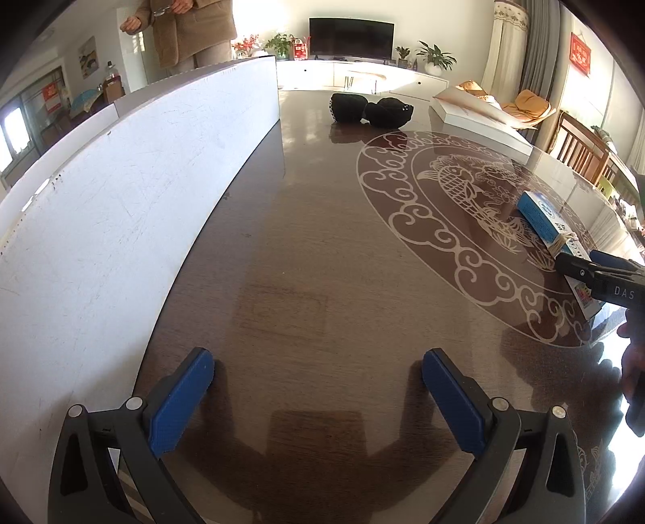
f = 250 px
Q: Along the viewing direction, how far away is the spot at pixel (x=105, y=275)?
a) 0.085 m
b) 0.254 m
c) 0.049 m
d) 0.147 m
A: a
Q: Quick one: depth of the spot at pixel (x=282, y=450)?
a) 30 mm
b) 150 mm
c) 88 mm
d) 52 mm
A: c
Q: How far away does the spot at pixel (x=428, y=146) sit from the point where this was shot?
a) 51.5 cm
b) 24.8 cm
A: b
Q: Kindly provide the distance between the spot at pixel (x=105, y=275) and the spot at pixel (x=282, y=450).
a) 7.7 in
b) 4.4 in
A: b
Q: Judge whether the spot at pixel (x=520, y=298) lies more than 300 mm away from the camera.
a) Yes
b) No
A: b
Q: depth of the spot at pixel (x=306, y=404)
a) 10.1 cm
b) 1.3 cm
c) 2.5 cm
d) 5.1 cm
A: a
